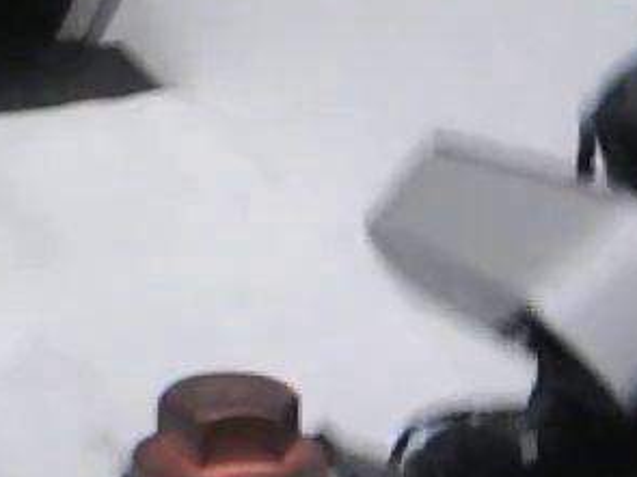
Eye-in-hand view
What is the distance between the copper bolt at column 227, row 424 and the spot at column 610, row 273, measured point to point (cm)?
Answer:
13.3 cm
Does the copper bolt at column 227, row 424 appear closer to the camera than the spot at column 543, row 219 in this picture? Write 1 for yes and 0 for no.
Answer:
1
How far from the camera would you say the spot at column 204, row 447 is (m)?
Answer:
0.103 m
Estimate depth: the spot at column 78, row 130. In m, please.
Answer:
0.766 m
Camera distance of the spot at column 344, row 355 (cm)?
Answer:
72.1 cm
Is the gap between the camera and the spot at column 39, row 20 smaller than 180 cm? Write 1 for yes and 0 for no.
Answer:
1
